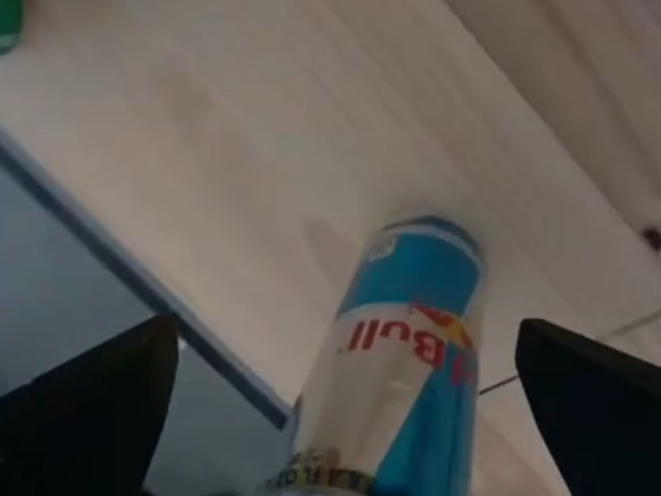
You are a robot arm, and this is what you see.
[request] How far is the slim blue can at [394, 381] away from the point at [406, 97]?
1: 414mm
2: 213mm
3: 110mm
[reply] 3
[request] Seen from the camera, which is farther off, the point at [406, 97] or the point at [504, 316]?
1: the point at [504, 316]
2: the point at [406, 97]
[reply] 1
[request] What is the depth value of the point at [361, 423]?
1: 289mm
2: 136mm
3: 64mm
[reply] 2
[request] Please report the distance between the lens and the slim blue can at [394, 381].
1: 145mm
2: 79mm
[reply] 1
